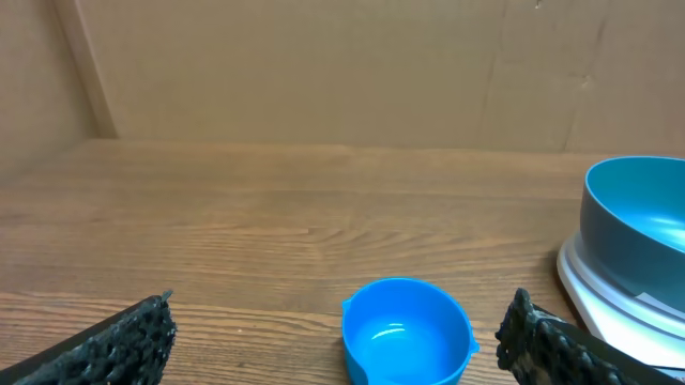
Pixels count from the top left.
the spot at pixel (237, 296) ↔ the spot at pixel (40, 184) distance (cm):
42
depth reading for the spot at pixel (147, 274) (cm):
35
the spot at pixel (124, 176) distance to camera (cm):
53
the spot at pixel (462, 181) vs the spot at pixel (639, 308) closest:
spot at pixel (639, 308)
